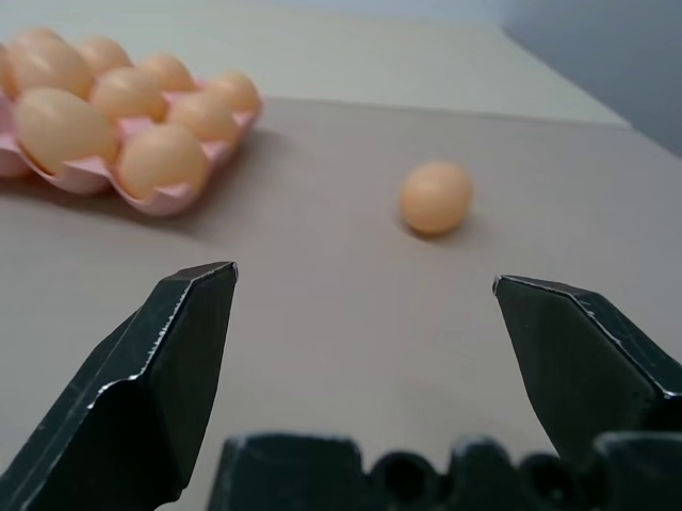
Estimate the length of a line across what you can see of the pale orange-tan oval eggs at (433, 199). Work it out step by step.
Real span ~ 4.1 cm
Endpoints: (399, 199), (471, 199)
Span in pixels = 471 - 399 = 72 px
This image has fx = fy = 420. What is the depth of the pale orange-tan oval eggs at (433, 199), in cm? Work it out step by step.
Depth = focal length * real span / span in pixels = 420 * 4.1 / 72 = 23.9 cm
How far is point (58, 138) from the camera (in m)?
0.209
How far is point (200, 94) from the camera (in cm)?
26.1
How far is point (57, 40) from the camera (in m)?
0.265
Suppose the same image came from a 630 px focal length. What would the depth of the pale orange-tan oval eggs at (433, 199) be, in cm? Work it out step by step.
Depth = focal length * real span / span in pixels = 630 * 4.1 / 72 = 35.9 cm
